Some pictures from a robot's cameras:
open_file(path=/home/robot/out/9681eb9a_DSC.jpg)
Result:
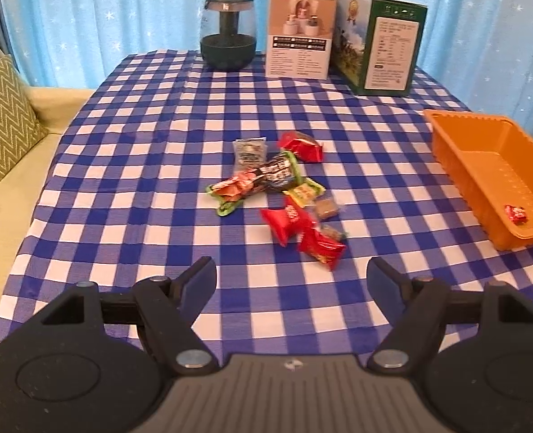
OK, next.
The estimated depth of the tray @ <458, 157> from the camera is 39 centimeters.
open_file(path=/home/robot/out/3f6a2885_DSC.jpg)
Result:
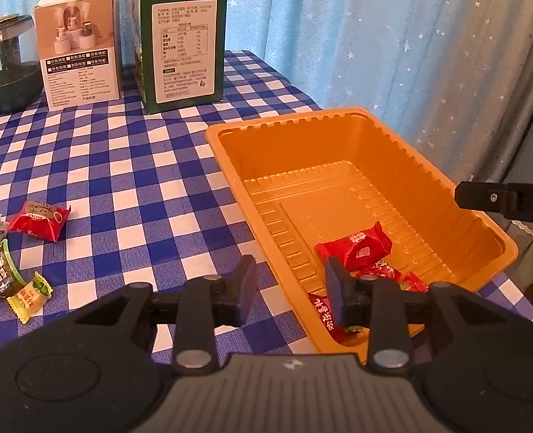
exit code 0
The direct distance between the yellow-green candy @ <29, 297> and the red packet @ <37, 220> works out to 8 centimeters.
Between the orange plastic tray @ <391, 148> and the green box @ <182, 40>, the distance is 32 centimeters.
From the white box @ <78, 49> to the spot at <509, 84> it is 116 centimeters.
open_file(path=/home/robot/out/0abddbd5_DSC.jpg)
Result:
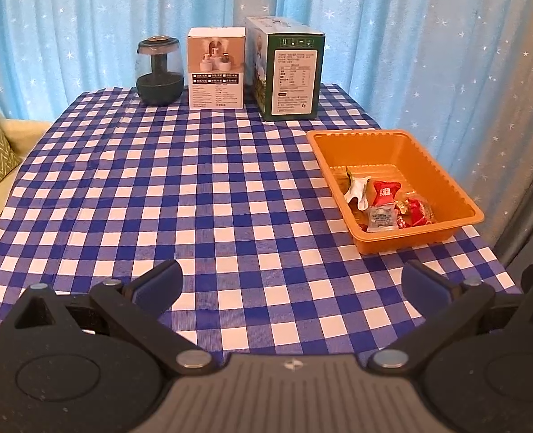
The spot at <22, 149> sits 112 centimeters from the camera.
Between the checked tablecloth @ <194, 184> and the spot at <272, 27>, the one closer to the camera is the checked tablecloth @ <194, 184>.
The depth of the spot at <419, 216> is 47 centimeters.
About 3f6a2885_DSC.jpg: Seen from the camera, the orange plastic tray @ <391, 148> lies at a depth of 37 centimeters.
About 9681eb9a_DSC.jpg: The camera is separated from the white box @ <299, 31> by 59 centimeters.
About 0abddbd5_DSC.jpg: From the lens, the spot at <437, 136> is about 104 centimeters away.
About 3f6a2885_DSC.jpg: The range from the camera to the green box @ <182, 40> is 41 centimeters.
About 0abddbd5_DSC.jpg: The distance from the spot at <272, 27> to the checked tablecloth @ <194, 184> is 40 centimeters.
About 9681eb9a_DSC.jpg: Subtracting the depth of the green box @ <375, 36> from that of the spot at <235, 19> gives 10 centimeters.
